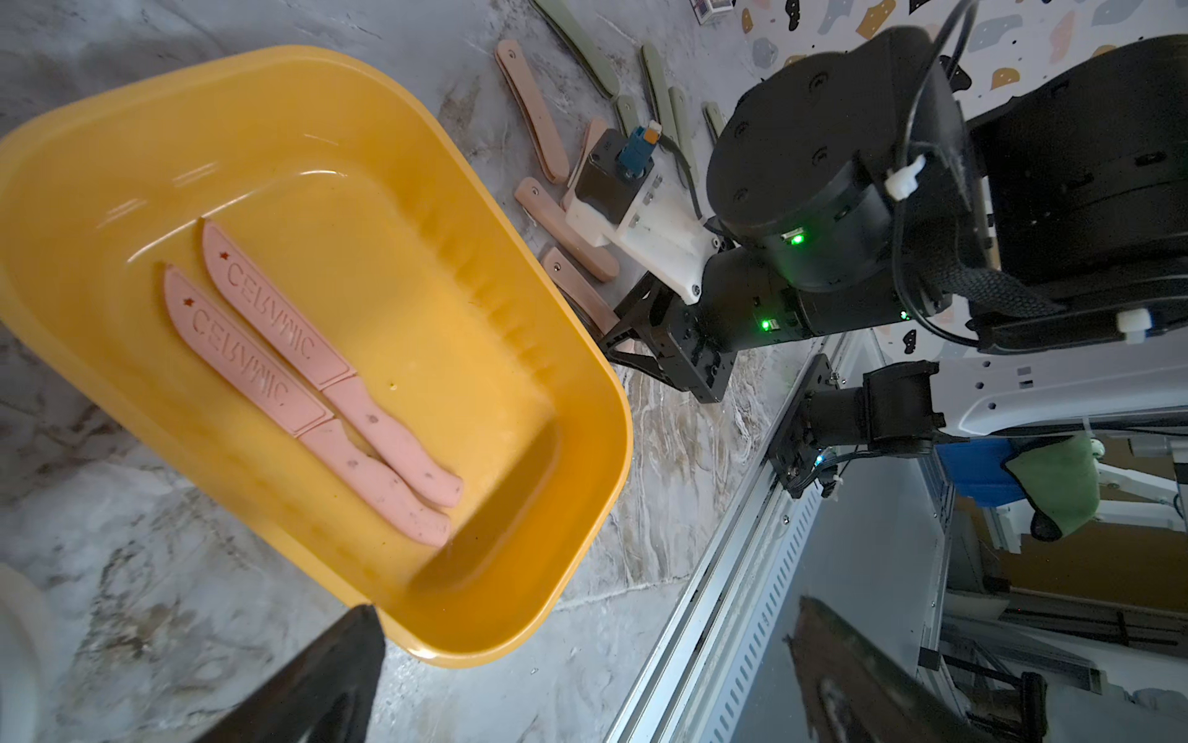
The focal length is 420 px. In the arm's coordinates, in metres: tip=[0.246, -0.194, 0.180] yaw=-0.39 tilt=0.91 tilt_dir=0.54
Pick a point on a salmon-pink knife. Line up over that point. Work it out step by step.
Salmon-pink knife: pixel (245, 287)
Going straight down, the gripper lands at: (399, 545)
Offset right in the image ≈ -0.080 m
Offset up in the image ≈ 0.112 m
Image right, in the arm's axes = (cos(yaw), sin(yaw)) = (cos(-0.39), sin(-0.39)) = (0.925, -0.380)
Image up, in the arm's axes = (-sin(yaw), cos(yaw)) = (0.380, 0.925)
Move = offset right × image right + offset up × image up = -0.080 × (0.925, -0.380) + 0.112 × (0.380, 0.925) = (-0.031, 0.134) m
Goal = tip + move = (0.246, -0.194) + (-0.031, 0.134) = (0.215, -0.060) m
Length of the move = √((-0.031)² + 0.134²) = 0.138 m
Lined up before moving (within 0.02 m)? 0.138 ≥ 0.02, so no
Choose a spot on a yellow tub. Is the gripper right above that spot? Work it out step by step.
Yellow tub: pixel (282, 140)
Going straight down, the gripper lands at: (399, 545)
Offset right in the image ≈ -0.074 m
Offset up in the image ≈ 0.176 m
Image right, in the arm's axes = (cos(yaw), sin(yaw)) = (cos(-0.39), sin(-0.39)) = (0.925, -0.380)
Image up, in the arm's axes = (-sin(yaw), cos(yaw)) = (0.380, 0.925)
Move = offset right × image right + offset up × image up = -0.074 × (0.925, -0.380) + 0.176 × (0.380, 0.925) = (-0.002, 0.191) m
Goal = tip + move = (0.246, -0.194) + (-0.002, 0.191) = (0.244, -0.003) m
Length of the move = √((-0.002)² + 0.191²) = 0.191 m
Lined up (within 0.02 m)? 0.191 ≥ 0.02, so no
